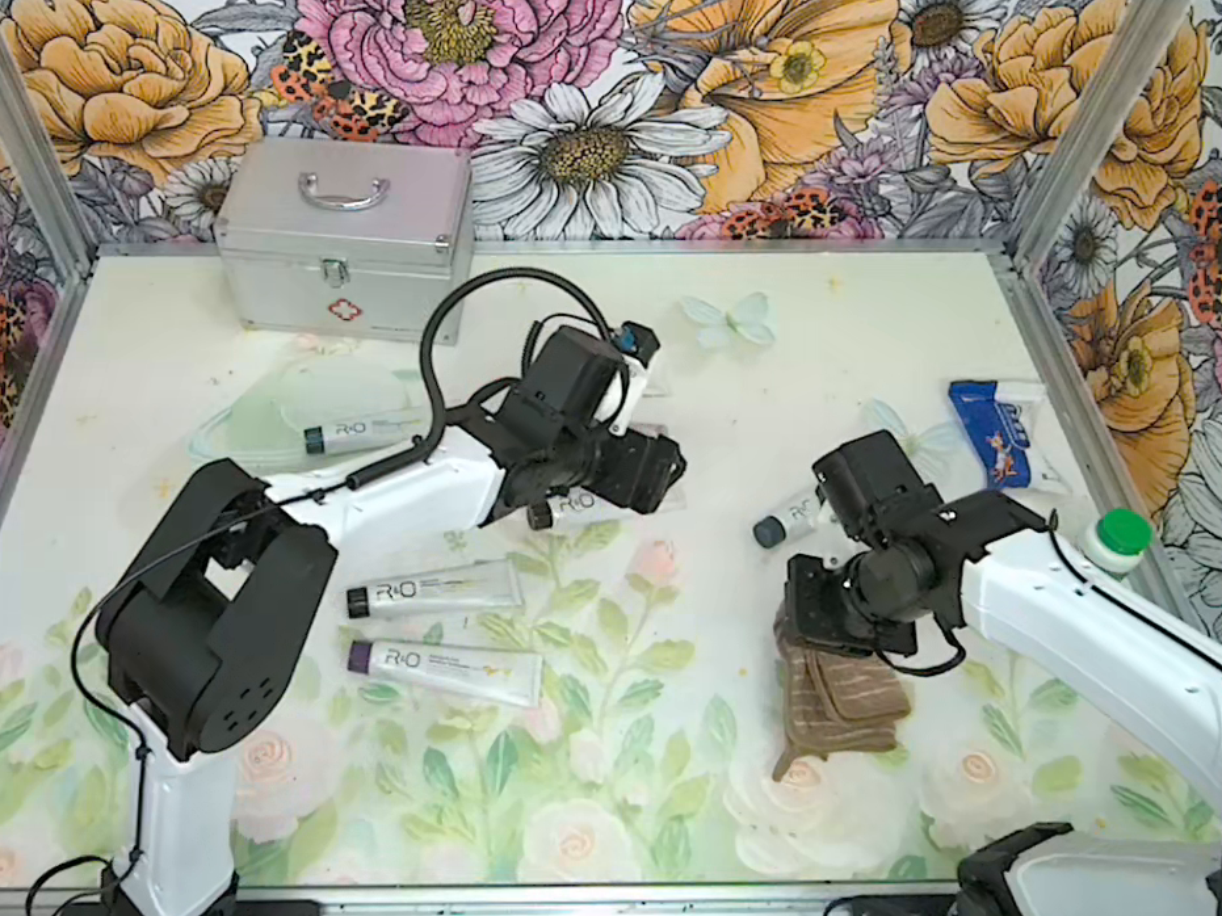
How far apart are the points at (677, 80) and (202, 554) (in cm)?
75.4
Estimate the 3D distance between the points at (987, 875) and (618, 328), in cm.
46.6
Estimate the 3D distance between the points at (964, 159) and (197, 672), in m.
1.040
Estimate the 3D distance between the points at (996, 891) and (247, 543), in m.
0.545
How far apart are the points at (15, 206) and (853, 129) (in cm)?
96.2
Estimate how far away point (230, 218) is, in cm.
105.0
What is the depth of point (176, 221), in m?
1.252
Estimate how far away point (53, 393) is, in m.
1.102
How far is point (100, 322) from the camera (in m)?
1.167
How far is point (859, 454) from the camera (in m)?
0.709
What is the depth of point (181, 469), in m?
1.043
